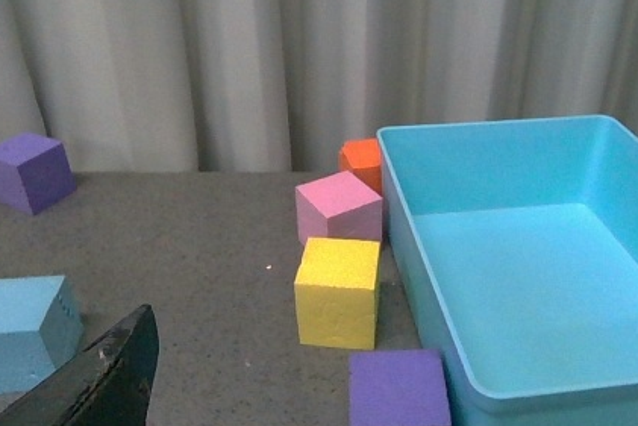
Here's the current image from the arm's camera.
To get my fingers lined up with the block at <397, 390>, which way and how far do I move sideways?
(a) left: 24 millimetres (b) right: 24 millimetres
-> (b)
Guess how far the block at <397, 390> is from the lens.
(a) 361 millimetres (b) 203 millimetres (c) 645 millimetres
-> (a)
